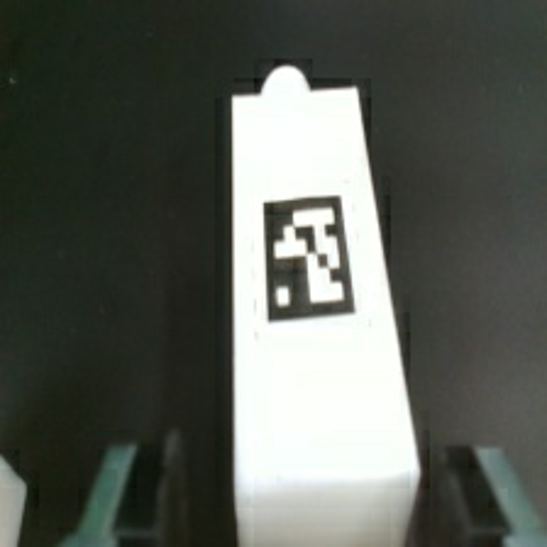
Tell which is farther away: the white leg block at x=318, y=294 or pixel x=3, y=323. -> pixel x=3, y=323
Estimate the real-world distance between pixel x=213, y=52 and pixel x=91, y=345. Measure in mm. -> 87
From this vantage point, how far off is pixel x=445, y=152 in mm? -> 148
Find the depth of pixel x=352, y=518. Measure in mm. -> 76
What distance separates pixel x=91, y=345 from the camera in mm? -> 119
